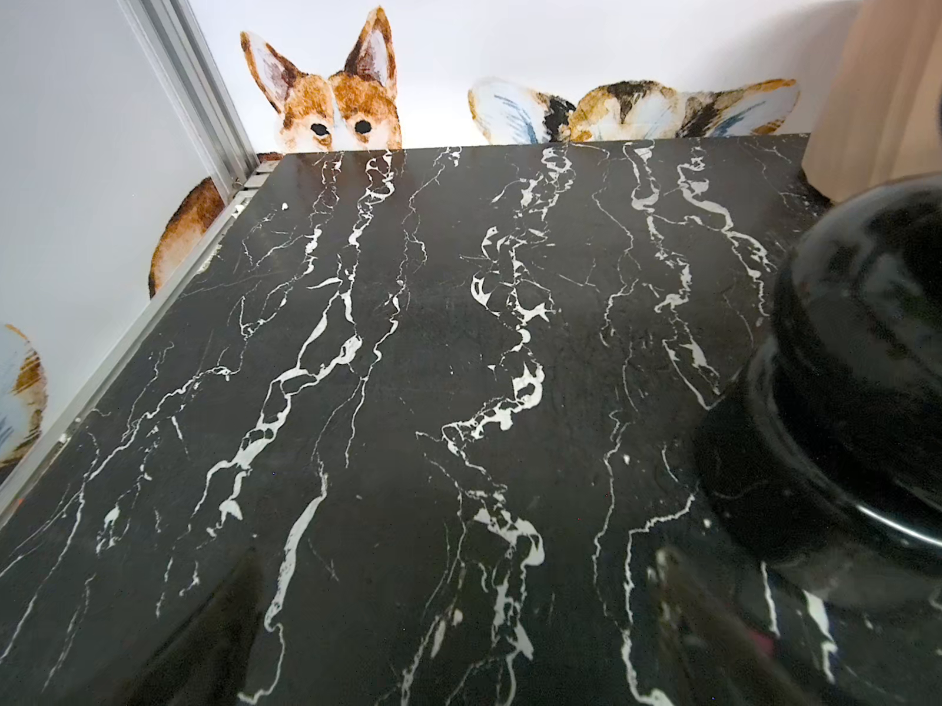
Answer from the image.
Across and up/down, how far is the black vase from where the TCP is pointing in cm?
right 10.3, up 2.2
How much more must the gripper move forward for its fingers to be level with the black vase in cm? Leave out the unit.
1.6
